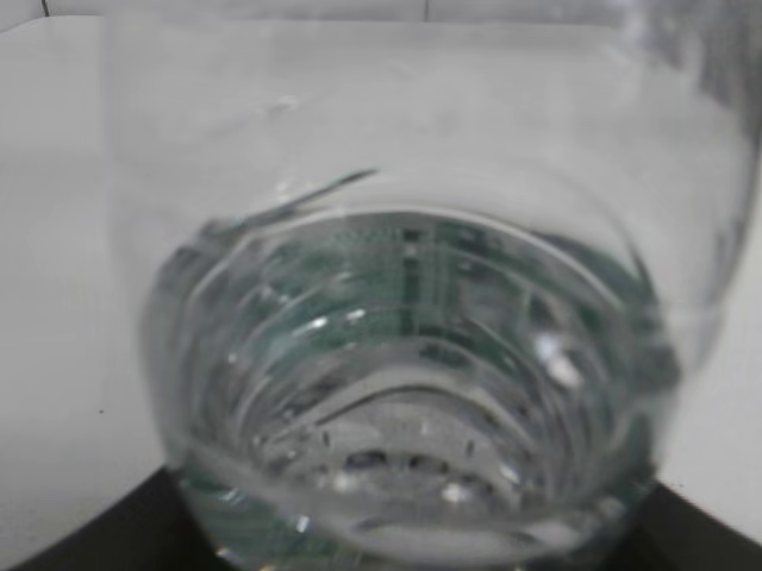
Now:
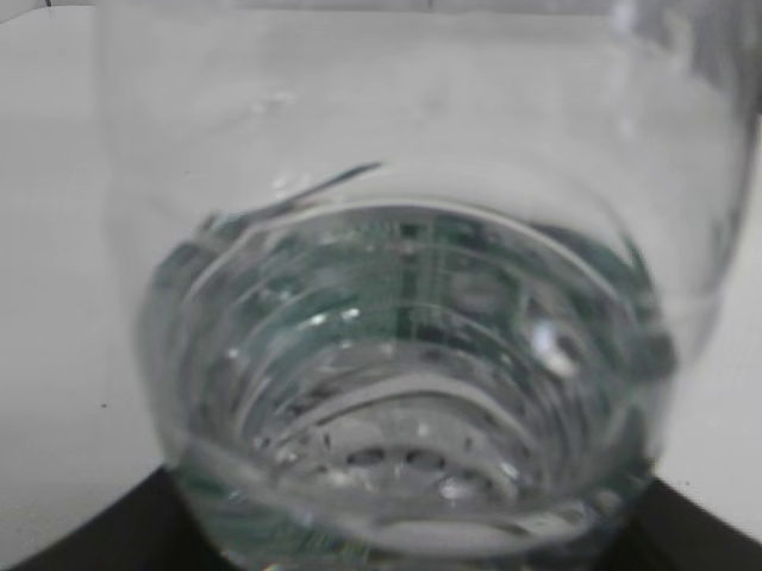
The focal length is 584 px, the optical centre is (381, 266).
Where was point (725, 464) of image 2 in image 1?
[710, 478]
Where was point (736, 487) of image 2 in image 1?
[720, 500]
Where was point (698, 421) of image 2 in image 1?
[683, 436]
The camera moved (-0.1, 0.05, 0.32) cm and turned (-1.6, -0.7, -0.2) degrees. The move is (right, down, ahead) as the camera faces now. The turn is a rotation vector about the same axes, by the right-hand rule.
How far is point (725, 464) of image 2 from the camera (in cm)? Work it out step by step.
In image 1: (710, 478)
Lens distortion: small
Corrected for the turn = (710, 478) rotated by (1.6, 0.7, 0.2) degrees = (715, 462)
Parallax in x = 715 − 725 = -10 px
Pixels from centre = 715 − 381 = 334 px
Depth = (focal length × move right − pixels from centre × move ahead) / parallax = (584 × (-0.1) − 334 × 0.32) / (-10) = (-58.4 − 106.88) / (-10) = -165.28 / (-10) = 16.5 cm
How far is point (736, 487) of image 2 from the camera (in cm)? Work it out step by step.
In image 1: (720, 500)
Lens distortion: small
Corrected for the turn = (720, 500) rotated by (1.6, 0.7, 0.2) degrees = (725, 484)
Parallax in x = 725 − 736 = -11 px
Pixels from centre = 725 − 381 = 344 px
Depth = (focal length × move right − pixels from centre × move ahead) / parallax = (584 × (-0.1) − 344 × 0.32) / (-11) = (-58.4 − 110.08) / (-11) = -168.48 / (-11) = 15.3 cm
